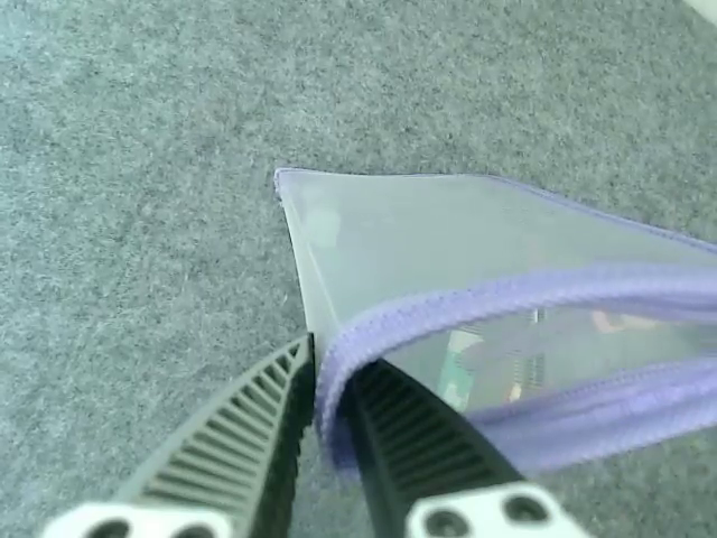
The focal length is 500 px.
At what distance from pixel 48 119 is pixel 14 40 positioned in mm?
45

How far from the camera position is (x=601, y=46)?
36.8 centimetres

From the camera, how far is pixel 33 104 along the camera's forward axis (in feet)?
0.843

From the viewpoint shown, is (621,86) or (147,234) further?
(621,86)

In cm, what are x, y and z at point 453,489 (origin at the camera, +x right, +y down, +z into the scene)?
(1.6, 3.6, 8.4)

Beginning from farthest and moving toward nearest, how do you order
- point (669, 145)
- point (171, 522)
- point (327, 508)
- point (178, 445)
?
point (669, 145), point (327, 508), point (178, 445), point (171, 522)

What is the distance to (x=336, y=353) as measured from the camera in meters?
0.119

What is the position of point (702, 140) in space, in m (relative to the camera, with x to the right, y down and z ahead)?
(0.264, -0.097, 0.386)

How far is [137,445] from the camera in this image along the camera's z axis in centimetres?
25.5

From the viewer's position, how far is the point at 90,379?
0.828ft

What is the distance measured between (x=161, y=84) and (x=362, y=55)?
0.120 meters

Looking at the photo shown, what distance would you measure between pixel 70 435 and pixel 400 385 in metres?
0.205

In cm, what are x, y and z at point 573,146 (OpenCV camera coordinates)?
(14.9, -8.4, 35.1)

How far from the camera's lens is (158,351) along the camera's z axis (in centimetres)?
26.3

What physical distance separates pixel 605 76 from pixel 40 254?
37.8 cm

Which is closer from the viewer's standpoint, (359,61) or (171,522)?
(171,522)

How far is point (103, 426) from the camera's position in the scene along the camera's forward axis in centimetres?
25.2

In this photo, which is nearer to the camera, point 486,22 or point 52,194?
point 52,194

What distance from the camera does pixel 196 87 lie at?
0.282 m

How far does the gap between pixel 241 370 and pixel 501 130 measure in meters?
0.224

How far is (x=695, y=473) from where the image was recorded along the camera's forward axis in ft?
1.150

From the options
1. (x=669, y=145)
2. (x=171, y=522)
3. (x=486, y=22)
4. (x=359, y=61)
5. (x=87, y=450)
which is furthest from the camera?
(x=669, y=145)

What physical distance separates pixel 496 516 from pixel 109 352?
233 mm
